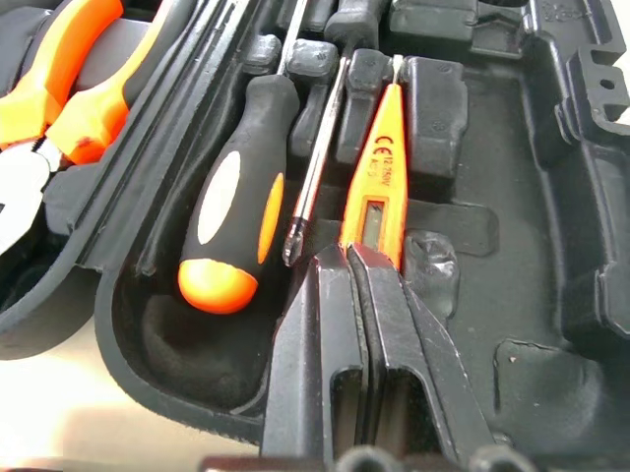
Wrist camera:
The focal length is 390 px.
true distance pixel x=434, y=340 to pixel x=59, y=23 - 7 in
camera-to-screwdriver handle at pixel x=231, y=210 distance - 4 in
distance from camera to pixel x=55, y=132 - 5 in
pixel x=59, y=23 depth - 6 in
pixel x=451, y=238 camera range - 5 in
